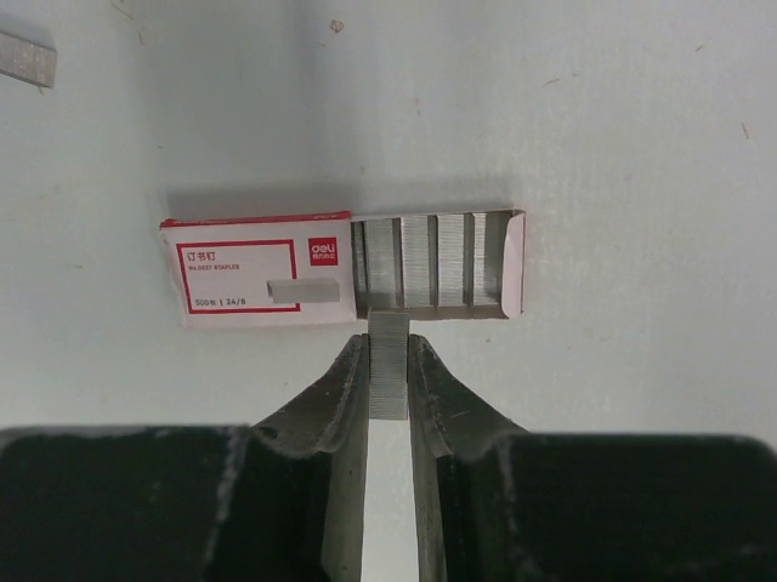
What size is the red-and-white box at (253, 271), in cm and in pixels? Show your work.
Actual span ≈ 6.4 cm
Opposite edges: (171, 275), (351, 267)
Span in the image = √((351 - 171)² + (275 - 267)²) = 180 px
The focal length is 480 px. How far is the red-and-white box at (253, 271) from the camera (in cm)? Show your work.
Distance = focal length × actual span / span in the image = 480 × 6.4 / 180 = 17.1 cm
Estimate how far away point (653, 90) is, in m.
0.157
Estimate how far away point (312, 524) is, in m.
0.057
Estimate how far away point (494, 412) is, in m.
0.088
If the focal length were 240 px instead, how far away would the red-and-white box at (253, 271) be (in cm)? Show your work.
Distance = focal length × actual span / span in the image = 240 × 6.4 / 180 = 8.5 cm
